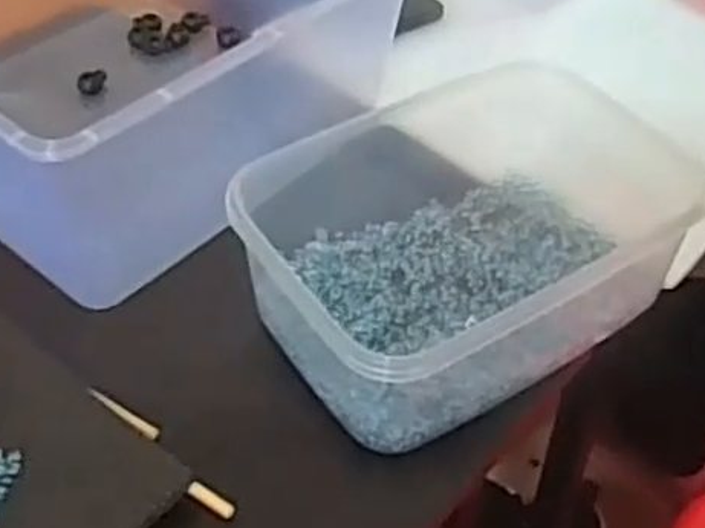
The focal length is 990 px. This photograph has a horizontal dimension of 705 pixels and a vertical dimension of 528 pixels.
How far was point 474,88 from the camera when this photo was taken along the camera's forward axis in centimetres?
62.6

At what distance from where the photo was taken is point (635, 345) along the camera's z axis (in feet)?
4.08

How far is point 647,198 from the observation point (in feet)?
2.04

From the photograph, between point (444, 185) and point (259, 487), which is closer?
point (259, 487)

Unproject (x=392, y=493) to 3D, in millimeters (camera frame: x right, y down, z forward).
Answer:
(23, 126, 567)

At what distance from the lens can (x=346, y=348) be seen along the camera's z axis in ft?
1.53

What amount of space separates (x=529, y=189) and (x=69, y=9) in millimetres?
401

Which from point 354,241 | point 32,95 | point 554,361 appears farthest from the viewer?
point 32,95

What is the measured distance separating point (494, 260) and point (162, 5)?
39.8 cm

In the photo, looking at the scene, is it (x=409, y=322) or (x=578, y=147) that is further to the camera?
(x=578, y=147)

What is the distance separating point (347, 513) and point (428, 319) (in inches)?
4.50

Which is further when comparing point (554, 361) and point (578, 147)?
point (578, 147)

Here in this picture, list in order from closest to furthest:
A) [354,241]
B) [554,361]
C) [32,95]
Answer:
[554,361] → [354,241] → [32,95]

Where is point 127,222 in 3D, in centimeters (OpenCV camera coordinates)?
(-13.5, -2.6, 60.3)

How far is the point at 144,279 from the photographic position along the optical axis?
23.50 inches

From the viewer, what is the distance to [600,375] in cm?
124.7

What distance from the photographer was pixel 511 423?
575 millimetres

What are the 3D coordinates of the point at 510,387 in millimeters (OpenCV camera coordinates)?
(83, 64, 528)

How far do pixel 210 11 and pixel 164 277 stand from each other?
30.6 cm

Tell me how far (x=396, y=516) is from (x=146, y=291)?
0.634 ft

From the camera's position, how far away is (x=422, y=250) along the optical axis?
60.9 cm

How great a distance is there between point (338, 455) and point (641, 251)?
202mm

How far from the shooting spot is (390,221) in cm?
62.2
